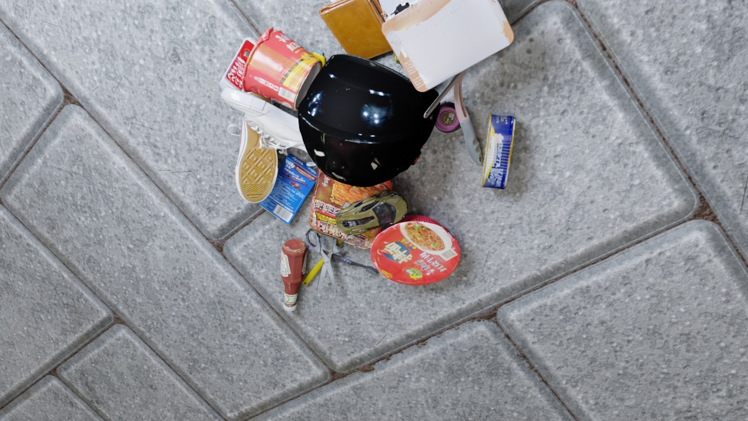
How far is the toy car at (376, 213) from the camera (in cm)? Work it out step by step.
Opposite edges: (337, 225), (406, 202)
True size ≈ 15.0 cm
Apparent size = sqrt((406 - 337)^2 + (225 - 202)^2) = 73 px
Focal length ≈ 540 px
Distance from the camera = focal length * true size / apparent size = 540 * 15.0 / 73 = 111.0 cm
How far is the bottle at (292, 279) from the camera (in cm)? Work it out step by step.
Opposite edges: (294, 238), (289, 311)
True size ≈ 18.2 cm
Apparent size = sqrt((294 - 289)^2 + (311 - 238)^2) = 73 px
Distance from the camera = focal length * true size / apparent size = 540 * 18.2 / 73 = 134.6 cm
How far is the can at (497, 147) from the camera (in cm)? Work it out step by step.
Opposite edges: (503, 115), (493, 188)
True size ≈ 14.0 cm
Apparent size = sqrt((503 - 493)^2 + (188 - 115)^2) = 74 px
Distance from the camera = focal length * true size / apparent size = 540 * 14.0 / 74 = 102.2 cm
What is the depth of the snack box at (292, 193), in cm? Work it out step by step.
Opposite edges: (304, 163), (272, 214)
True size ≈ 13.8 cm
Apparent size = sqrt((304 - 272)^2 + (214 - 163)^2) = 60 px
Distance from the camera = focal length * true size / apparent size = 540 * 13.8 / 60 = 124.2 cm
